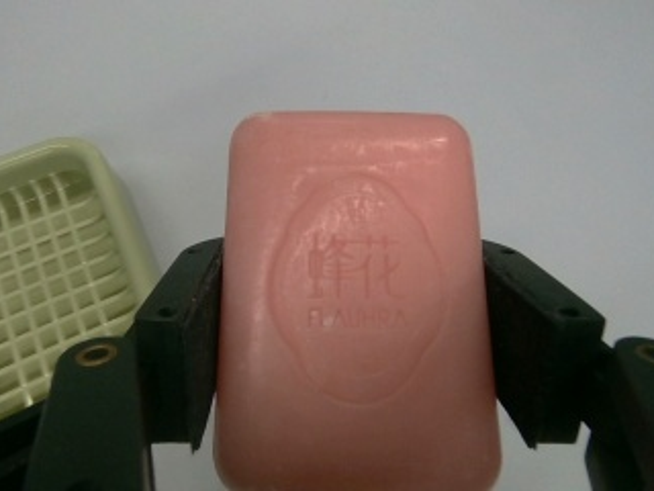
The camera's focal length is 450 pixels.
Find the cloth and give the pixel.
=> I can't see the cloth here.
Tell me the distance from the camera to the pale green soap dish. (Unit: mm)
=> 177 millimetres
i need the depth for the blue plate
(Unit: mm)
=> I can't answer that: there isn't a blue plate in the photo.
